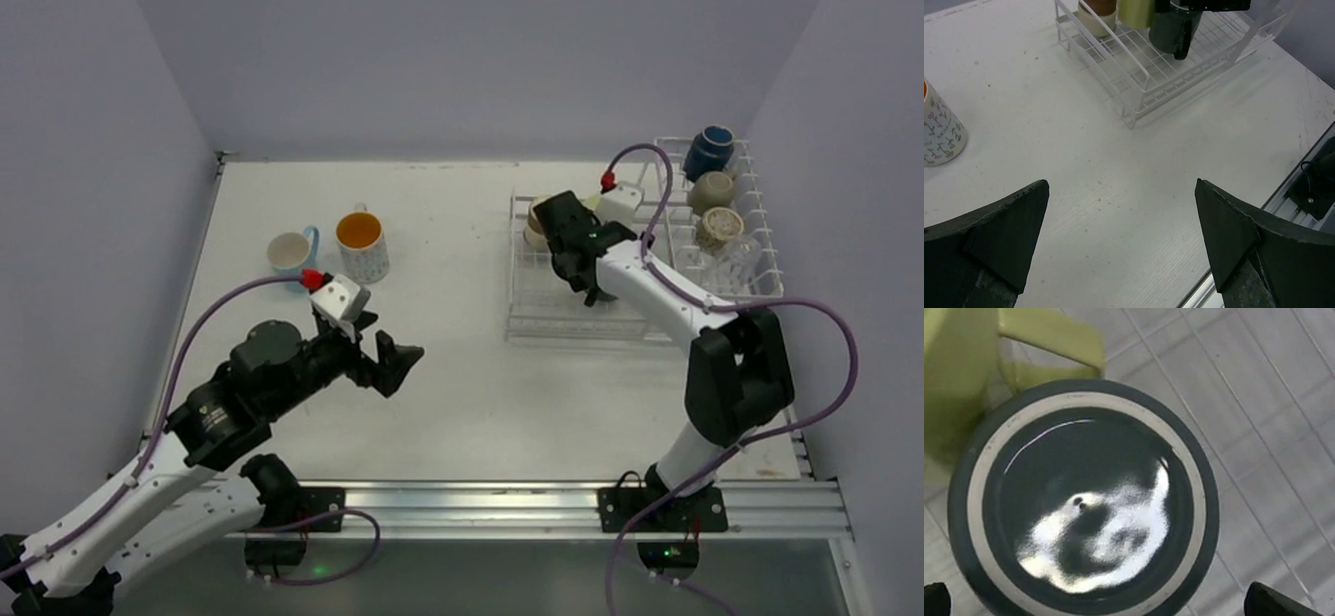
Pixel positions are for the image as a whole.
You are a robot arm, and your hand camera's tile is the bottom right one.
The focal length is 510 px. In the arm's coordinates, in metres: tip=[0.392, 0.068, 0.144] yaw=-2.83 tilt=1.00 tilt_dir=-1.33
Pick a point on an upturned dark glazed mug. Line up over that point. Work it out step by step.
Upturned dark glazed mug: at (1084, 502)
Going straight down, the gripper lands at: (1095, 589)
Offset right in the picture: about -0.003 m
Offset up in the picture: about 0.025 m
Picture right, in the arm's axes = (cos(yaw), sin(yaw)) = (cos(-2.83), sin(-2.83)) = (-0.952, -0.307)
Picture up, in the arm's axes = (-sin(yaw), cos(yaw)) = (0.307, -0.952)
Move = offset right * picture right + offset up * picture up = -0.003 * (-0.952, -0.307) + 0.025 * (0.307, -0.952) = (0.011, -0.023) m
Target = tip + move = (0.392, 0.068) + (0.011, -0.023) = (0.403, 0.045) m
Length of the move = sqrt(0.011^2 + (-0.023)^2) = 0.025 m
Lined up already (within 0.02 m)? 0.025 >= 0.02, so no
